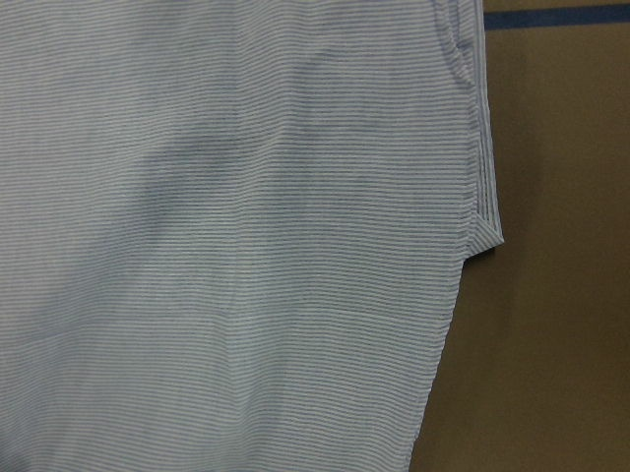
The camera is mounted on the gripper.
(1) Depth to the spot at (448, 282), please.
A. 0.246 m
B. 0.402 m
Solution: A
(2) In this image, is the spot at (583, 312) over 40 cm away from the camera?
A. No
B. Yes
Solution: A
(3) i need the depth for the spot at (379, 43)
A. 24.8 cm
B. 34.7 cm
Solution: A
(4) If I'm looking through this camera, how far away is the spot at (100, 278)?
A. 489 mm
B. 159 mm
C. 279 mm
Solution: C
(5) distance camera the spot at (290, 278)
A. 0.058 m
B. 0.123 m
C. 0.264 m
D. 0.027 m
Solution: C
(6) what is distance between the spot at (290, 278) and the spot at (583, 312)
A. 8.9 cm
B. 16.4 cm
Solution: B
